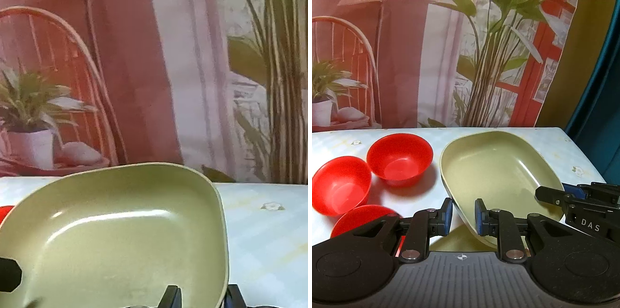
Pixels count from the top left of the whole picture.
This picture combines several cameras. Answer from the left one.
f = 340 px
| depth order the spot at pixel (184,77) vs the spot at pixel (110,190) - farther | the spot at pixel (184,77) |
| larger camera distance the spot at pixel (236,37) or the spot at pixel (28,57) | the spot at pixel (28,57) |
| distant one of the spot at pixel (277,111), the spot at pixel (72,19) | the spot at pixel (72,19) |
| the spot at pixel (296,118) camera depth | 429 mm |
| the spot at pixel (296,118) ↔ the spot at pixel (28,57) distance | 471 mm |
